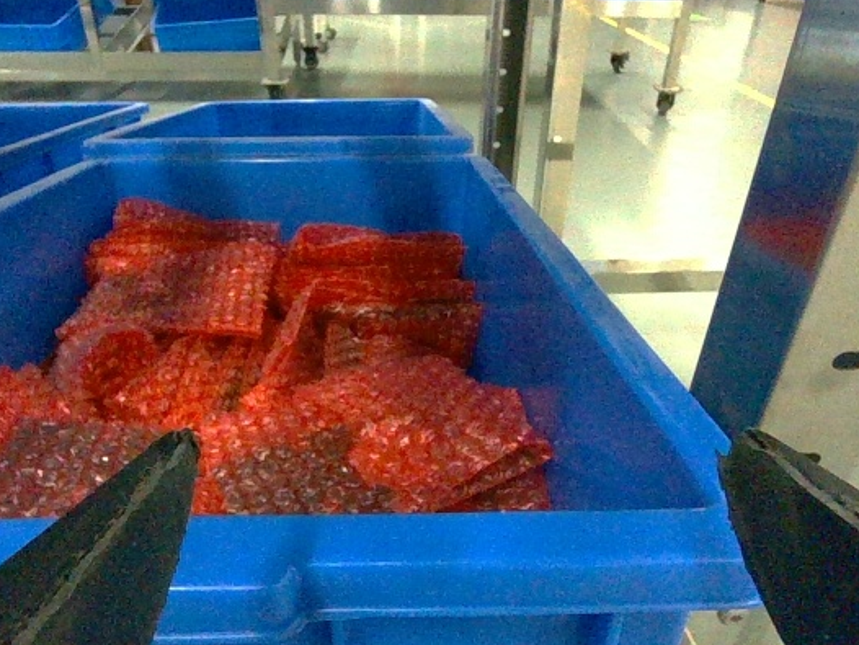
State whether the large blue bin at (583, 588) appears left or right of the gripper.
right
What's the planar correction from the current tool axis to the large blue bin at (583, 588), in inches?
1.2 to the right / 2.1 down
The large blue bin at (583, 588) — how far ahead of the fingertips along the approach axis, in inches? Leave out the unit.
0.6
